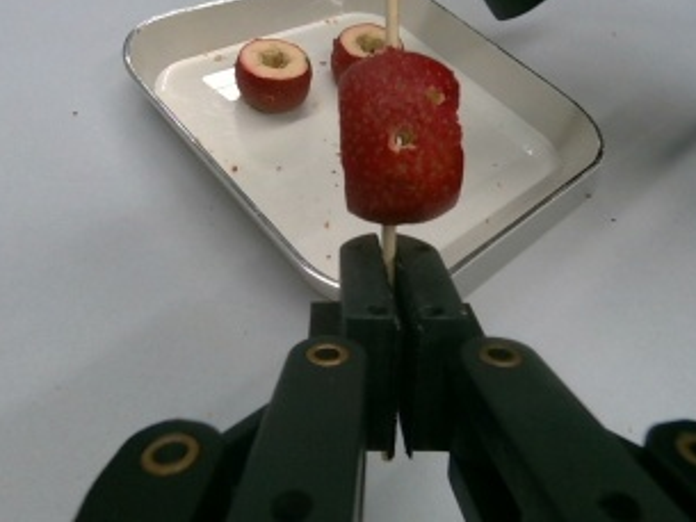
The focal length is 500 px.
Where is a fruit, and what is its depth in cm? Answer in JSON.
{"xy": [274, 69], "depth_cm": 18.2}
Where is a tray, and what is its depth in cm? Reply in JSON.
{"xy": [532, 140], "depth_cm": 21.6}
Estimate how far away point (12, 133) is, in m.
0.170
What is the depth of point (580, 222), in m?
0.196
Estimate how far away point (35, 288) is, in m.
0.139
